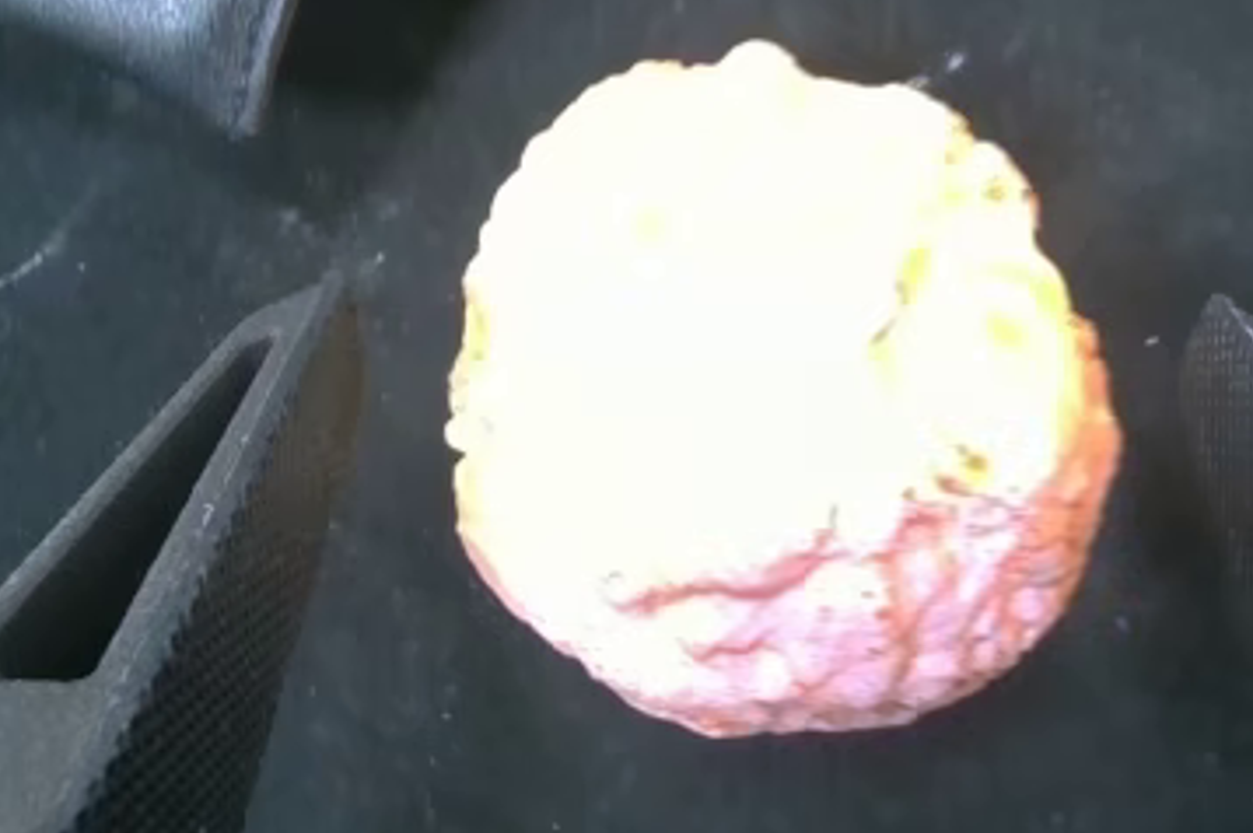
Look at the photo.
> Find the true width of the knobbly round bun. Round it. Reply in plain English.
7 centimeters or so.
